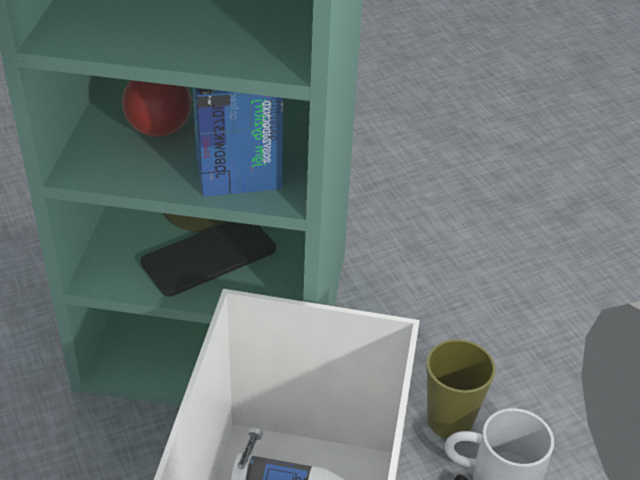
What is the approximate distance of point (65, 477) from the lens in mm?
1117

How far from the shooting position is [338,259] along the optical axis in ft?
4.201

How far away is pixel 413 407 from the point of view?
1.204m

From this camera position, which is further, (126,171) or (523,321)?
(523,321)

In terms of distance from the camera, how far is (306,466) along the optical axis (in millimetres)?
1087

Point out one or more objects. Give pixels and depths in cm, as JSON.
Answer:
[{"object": "cup", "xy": [459, 374], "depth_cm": 117.8}, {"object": "mug", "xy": [511, 443], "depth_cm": 114.5}]

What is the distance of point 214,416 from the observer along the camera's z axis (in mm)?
1060

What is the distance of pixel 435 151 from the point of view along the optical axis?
1.567 metres

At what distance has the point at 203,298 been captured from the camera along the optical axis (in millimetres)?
1094

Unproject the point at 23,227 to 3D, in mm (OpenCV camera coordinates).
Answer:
(-411, -17, 1409)

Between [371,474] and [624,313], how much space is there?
80.3 cm

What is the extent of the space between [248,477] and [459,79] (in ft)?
2.892

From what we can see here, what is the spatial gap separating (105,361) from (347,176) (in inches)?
14.50

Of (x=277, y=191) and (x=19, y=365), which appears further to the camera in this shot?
(x=19, y=365)

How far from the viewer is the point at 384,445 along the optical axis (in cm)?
114.6

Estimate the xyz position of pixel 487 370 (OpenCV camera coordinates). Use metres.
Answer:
(0.188, 0.146, 1.140)

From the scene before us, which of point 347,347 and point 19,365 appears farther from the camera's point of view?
point 19,365

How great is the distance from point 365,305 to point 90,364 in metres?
0.356
